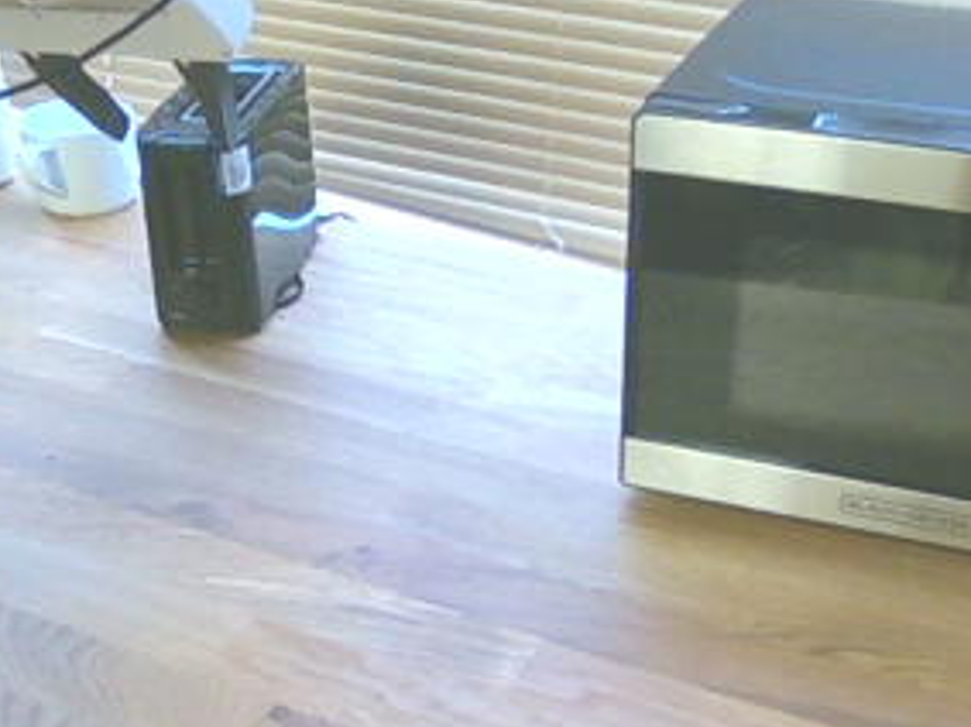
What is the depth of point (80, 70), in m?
0.86
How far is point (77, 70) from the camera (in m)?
0.86
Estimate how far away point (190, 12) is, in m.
0.75
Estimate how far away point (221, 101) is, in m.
0.85
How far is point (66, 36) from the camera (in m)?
0.81
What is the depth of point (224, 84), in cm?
84.7
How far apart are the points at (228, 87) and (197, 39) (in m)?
0.08
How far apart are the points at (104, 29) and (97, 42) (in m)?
0.02
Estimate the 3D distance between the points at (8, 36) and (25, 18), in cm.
2.8
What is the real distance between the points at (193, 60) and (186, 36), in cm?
3.2
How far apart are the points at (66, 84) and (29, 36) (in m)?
0.05
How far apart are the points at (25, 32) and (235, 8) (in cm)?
14.4
